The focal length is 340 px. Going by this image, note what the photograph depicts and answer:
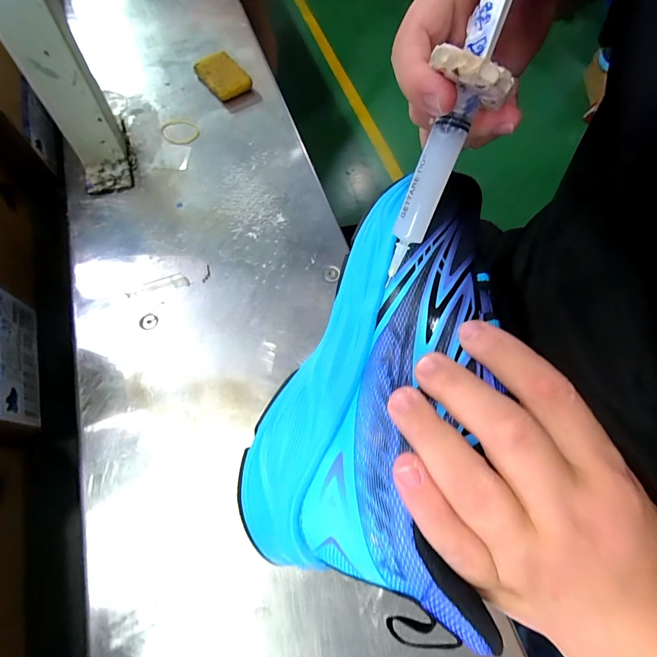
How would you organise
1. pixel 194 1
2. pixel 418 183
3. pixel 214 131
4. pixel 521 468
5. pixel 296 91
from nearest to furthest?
pixel 521 468
pixel 418 183
pixel 214 131
pixel 194 1
pixel 296 91

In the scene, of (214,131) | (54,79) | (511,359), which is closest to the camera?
(511,359)

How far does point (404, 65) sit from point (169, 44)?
0.403 m

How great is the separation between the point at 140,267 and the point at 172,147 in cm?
14.3

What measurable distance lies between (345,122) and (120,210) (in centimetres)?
133.8

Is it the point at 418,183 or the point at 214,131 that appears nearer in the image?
the point at 418,183

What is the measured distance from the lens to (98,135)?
0.297 metres

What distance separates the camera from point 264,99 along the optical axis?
381 millimetres

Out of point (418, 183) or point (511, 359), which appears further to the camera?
point (418, 183)

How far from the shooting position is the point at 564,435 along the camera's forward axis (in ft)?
0.413

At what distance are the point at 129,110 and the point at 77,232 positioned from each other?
160mm

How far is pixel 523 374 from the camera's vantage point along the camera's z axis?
0.136m

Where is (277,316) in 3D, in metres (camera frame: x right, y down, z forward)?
(-0.042, -0.010, 0.278)

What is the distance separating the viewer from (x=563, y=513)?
120 millimetres

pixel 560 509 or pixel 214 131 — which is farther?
pixel 214 131

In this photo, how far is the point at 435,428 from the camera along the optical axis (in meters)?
0.132

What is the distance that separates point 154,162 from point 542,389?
14.74 inches

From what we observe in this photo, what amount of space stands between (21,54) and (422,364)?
344mm

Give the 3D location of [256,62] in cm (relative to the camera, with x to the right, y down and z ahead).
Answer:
(-8.9, -32.5, 41.1)

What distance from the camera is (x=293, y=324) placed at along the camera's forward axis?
27.6cm

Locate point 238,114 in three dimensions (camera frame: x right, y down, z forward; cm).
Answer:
(-9.9, -23.5, 36.8)

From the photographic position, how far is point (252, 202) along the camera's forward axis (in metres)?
0.321

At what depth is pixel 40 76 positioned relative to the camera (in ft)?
0.816
